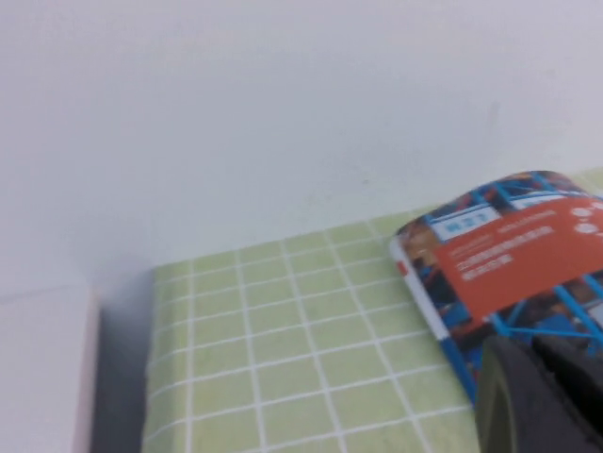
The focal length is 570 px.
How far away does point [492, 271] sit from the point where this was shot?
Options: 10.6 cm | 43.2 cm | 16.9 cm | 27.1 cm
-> 43.2 cm
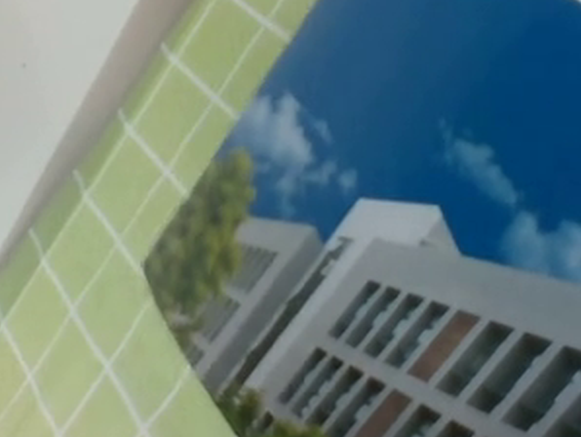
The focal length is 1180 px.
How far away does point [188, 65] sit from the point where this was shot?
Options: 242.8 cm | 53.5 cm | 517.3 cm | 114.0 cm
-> 53.5 cm
